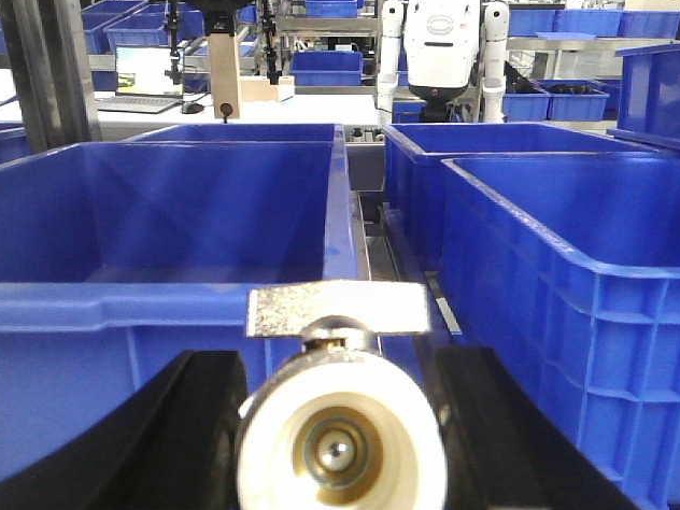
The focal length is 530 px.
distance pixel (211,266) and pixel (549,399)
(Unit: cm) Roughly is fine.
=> 48
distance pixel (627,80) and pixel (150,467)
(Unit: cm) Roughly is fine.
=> 116
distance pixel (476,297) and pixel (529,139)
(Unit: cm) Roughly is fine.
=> 62
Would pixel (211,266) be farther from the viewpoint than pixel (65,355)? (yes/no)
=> Yes.
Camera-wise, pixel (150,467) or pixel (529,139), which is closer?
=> pixel (150,467)
